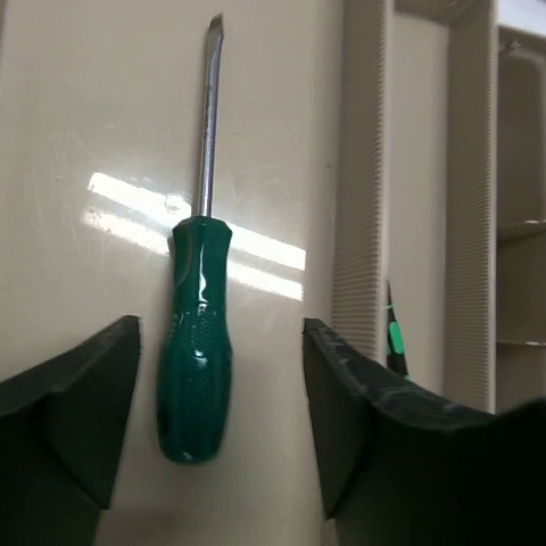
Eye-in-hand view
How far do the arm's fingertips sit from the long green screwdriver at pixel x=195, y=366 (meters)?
0.026 meters.

